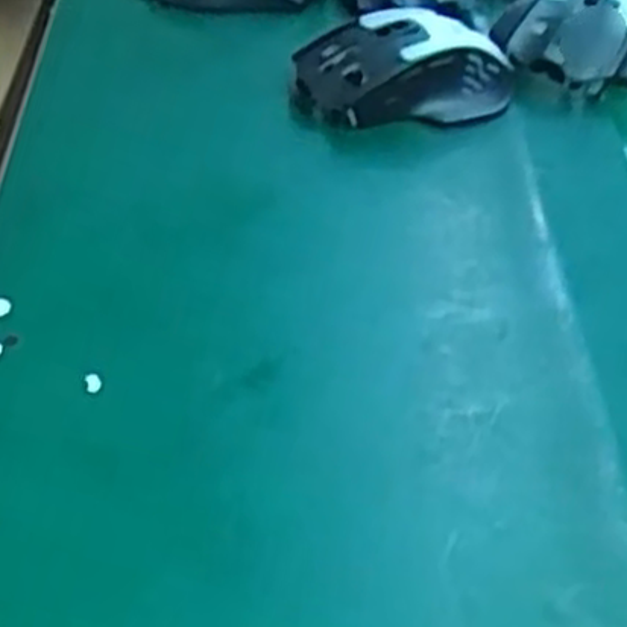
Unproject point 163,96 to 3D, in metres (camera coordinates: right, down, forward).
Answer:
(-0.079, -0.114, 0.584)

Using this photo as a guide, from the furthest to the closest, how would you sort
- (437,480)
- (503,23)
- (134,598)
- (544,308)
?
1. (503,23)
2. (544,308)
3. (437,480)
4. (134,598)

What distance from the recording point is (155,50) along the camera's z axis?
615mm

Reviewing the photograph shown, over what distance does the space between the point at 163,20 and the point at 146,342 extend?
0.273m

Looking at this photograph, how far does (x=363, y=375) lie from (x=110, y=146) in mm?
209

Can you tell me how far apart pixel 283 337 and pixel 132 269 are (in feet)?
0.257

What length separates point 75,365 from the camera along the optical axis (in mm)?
416

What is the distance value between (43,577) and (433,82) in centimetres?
31.3

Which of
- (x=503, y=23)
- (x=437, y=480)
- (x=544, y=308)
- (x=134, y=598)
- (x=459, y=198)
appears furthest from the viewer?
(x=503, y=23)

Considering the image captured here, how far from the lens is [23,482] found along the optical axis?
376 millimetres

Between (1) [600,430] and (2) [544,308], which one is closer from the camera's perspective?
(1) [600,430]

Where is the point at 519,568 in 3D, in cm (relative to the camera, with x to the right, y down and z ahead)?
(6.6, 8.2, 35.6)

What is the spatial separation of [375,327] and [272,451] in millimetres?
76

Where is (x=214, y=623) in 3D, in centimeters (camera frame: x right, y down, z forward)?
(-3.1, 9.6, 33.8)

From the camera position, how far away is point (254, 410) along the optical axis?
40.6 cm

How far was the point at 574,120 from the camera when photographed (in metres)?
0.576

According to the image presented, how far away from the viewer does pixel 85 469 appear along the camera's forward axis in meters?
0.383

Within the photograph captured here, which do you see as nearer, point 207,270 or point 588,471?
point 588,471

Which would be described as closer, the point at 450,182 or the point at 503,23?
the point at 450,182

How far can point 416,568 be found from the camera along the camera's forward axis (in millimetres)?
353

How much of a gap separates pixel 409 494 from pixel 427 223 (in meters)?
0.156

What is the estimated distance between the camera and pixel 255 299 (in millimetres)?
456

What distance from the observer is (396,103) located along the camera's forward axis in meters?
0.548
